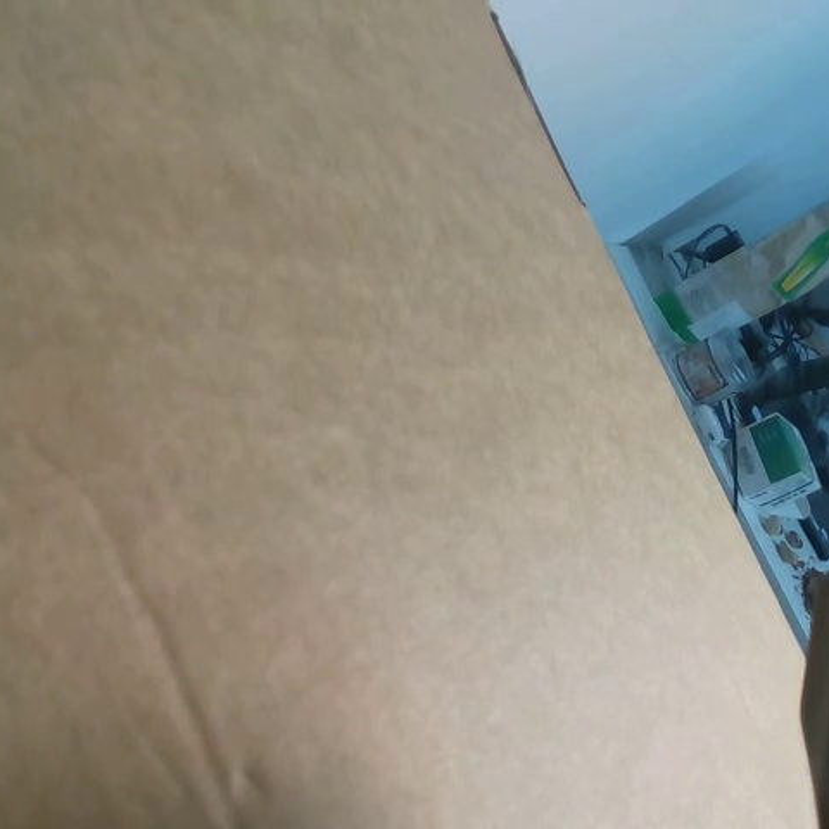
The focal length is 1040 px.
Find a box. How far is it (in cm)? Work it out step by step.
Position in the image: (786, 266)
Edge pixels: (746, 247), (777, 305)
Size in the image = √((777 - 746)² + (305 - 247)²) = 66 px
True size ≈ 7.6 cm
Distance from the camera = focal length · true size / size in the image = 1040 · 7.6 / 66 = 119.8 cm
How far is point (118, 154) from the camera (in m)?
0.115
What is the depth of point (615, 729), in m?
0.146
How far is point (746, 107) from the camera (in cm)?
91.6
